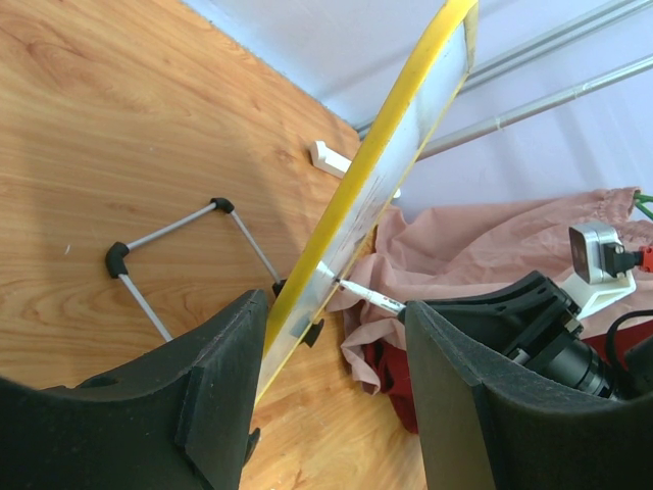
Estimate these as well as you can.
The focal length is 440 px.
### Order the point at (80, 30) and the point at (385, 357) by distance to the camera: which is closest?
the point at (80, 30)

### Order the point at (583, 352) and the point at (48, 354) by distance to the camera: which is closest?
the point at (48, 354)

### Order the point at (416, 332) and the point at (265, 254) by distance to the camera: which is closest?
the point at (416, 332)

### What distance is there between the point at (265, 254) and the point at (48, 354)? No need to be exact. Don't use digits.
twenty-four centimetres

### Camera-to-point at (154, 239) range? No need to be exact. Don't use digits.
thirty-three centimetres

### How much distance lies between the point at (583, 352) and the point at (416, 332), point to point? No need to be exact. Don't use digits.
twenty-seven centimetres

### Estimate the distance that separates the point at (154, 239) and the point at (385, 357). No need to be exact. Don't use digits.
thirty-five centimetres

